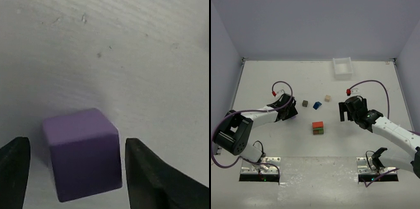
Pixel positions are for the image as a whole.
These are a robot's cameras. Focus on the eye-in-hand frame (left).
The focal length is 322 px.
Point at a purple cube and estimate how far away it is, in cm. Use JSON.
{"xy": [80, 145], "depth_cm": 12.9}
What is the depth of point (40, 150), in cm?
15.9
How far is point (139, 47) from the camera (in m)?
0.157
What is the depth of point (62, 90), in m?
0.153
